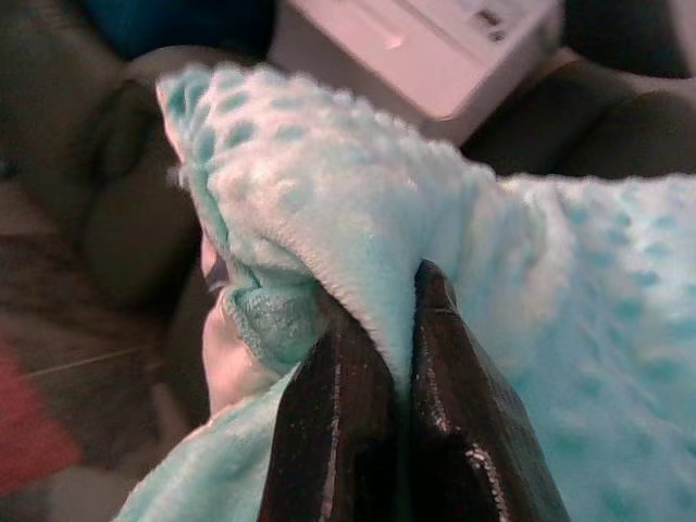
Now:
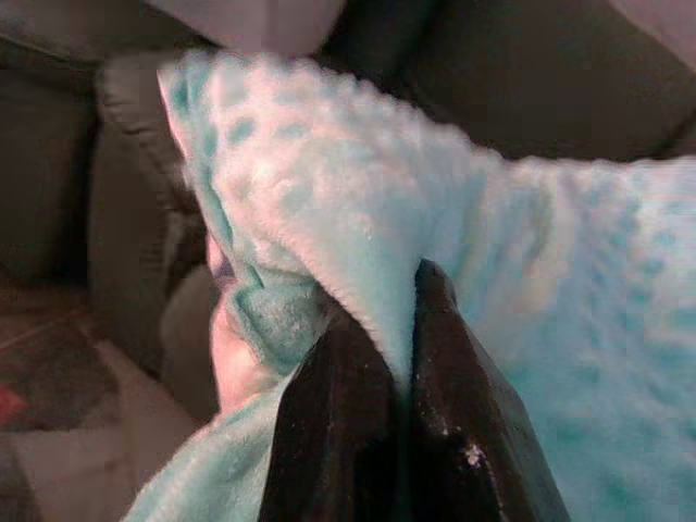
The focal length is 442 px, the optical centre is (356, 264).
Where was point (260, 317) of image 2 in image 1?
moved
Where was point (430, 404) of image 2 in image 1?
on the gripper
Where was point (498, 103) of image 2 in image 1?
hidden
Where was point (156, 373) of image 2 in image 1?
hidden
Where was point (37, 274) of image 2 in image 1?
[126, 303]
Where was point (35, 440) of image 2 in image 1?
[70, 471]
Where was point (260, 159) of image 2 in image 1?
moved
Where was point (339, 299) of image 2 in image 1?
moved
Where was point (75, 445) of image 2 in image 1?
[104, 488]
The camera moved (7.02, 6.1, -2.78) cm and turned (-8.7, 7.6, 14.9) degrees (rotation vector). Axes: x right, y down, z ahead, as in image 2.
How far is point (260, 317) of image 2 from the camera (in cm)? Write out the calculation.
Match in image 1: it moved, so can't triangulate
Estimated depth ≈ 10.1 cm
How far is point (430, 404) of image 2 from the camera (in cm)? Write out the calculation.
Match in image 1: it moves with the camera, so can't triangulate
Estimated depth ≈ 6.1 cm
